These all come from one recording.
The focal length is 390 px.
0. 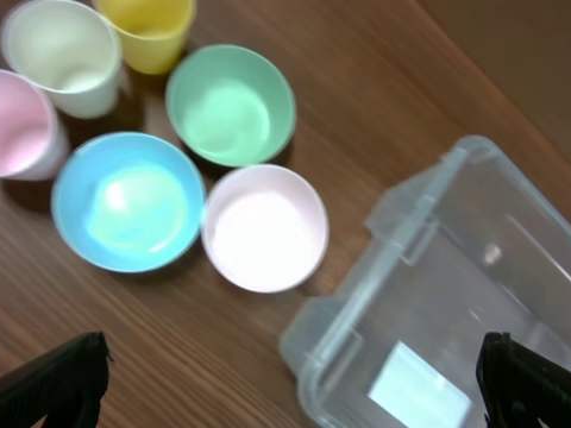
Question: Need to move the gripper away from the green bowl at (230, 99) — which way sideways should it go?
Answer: right

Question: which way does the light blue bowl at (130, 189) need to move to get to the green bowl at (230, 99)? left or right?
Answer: right

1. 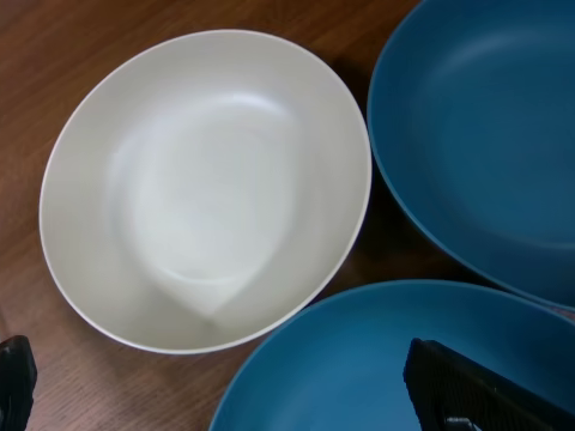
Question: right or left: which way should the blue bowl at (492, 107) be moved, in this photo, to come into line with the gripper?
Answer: left

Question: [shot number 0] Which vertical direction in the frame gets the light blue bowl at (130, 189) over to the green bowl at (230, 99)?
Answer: up

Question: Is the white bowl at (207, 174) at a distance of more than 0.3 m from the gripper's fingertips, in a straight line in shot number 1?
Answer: no

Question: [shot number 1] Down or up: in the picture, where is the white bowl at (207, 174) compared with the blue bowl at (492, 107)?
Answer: down

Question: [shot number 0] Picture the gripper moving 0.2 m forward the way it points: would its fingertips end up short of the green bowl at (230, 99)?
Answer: yes

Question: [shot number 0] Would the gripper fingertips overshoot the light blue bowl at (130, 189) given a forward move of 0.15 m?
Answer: no

